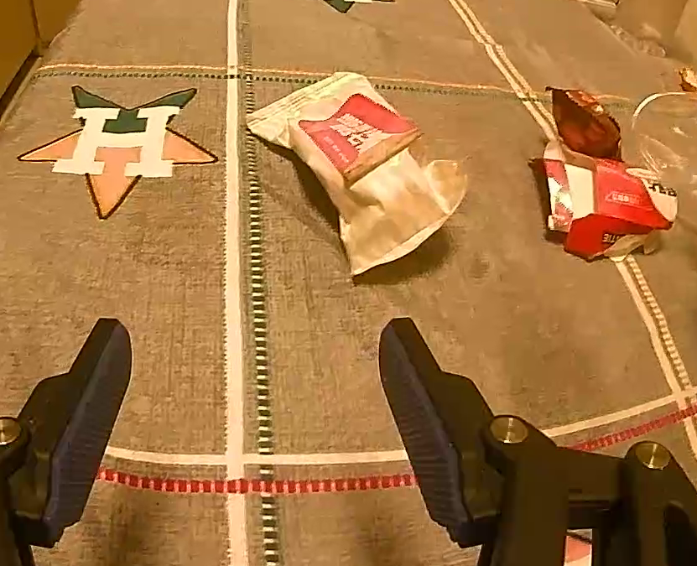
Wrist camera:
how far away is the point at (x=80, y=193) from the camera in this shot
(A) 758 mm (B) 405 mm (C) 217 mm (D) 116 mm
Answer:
C
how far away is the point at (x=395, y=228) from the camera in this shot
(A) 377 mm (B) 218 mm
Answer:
B
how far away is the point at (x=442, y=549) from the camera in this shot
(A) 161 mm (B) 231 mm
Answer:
A
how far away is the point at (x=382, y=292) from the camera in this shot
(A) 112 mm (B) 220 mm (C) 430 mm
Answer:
B
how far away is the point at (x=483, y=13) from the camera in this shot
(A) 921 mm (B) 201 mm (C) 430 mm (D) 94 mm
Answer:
C
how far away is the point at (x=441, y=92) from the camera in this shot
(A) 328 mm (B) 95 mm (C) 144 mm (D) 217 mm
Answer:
A
